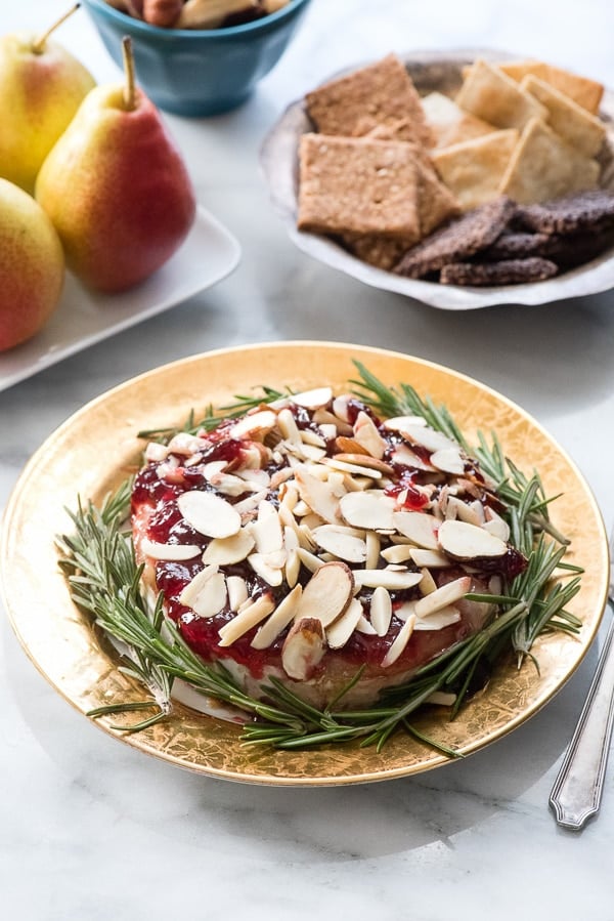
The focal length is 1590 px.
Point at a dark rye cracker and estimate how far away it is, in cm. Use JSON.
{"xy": [457, 239], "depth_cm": 64.4}
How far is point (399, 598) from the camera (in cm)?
50.1
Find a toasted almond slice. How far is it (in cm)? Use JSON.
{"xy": [326, 593], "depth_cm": 49.6}
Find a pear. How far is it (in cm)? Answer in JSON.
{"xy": [117, 187], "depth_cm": 62.3}
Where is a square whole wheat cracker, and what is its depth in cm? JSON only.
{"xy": [368, 101], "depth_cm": 70.9}
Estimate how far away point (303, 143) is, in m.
0.68
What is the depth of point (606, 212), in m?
0.64
